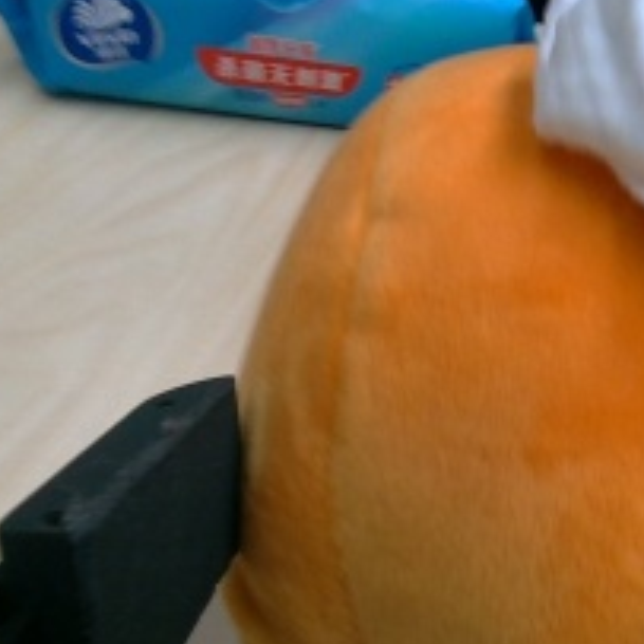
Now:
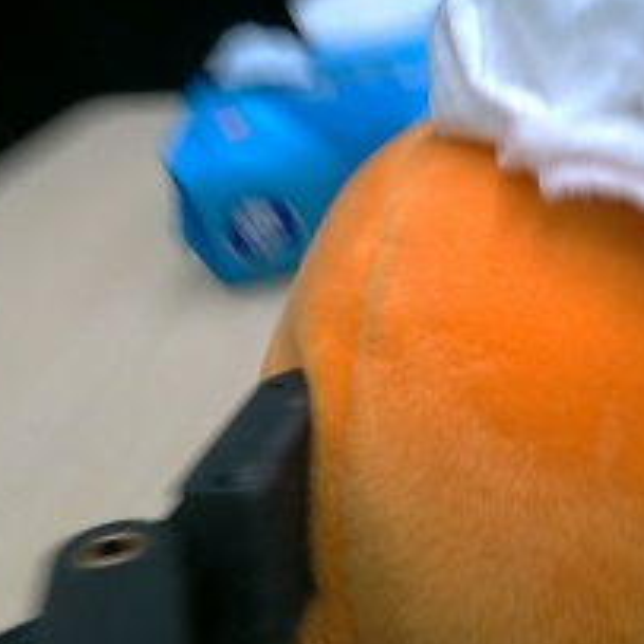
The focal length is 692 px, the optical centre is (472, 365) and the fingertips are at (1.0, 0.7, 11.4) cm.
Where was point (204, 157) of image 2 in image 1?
out of view
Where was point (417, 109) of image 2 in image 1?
out of view
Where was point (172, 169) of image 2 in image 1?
out of view
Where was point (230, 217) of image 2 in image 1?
[67, 7]
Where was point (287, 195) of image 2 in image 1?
[151, 0]
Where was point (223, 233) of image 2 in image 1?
[55, 18]
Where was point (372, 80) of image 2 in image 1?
out of view
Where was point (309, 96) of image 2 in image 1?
out of view
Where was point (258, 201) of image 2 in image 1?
out of view
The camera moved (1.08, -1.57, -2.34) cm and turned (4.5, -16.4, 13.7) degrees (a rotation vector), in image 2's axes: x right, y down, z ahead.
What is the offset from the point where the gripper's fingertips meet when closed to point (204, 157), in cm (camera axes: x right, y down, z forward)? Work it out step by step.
Same point in image 1: out of view, so can't triangulate
Depth by eye ≈ 29.7 cm
Right of the camera = (x - centre x) · depth / focal length = (204 - 472) · 29.7 / 692 = -11.5 cm
Down from the camera = (y - centre y) · depth / focal length = (157 - 365) · 29.7 / 692 = -8.9 cm
Offset = (right, down, depth) - fingertips = (-11.5, -8.9, 29.7) - (1.0, 0.7, 11.4) = (-12.5, -9.6, 18.3) cm
If I closed now, would that point be between the fingertips? no
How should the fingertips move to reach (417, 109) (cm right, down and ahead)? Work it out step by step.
Same point in image 1: out of view, so can't triangulate
Depth by eye ≈ 29.2 cm
Right of the camera = (x - centre x) · depth / focal length = (417 - 472) · 29.2 / 692 = -2.3 cm
Down from the camera = (y - centre y) · depth / focal length = (109 - 365) · 29.2 / 692 = -10.8 cm
Offset = (right, down, depth) - fingertips = (-2.3, -10.8, 29.2) - (1.0, 0.7, 11.4) = (-3.3, -11.5, 17.8) cm
If I closed now, would that point be between the fingertips? no
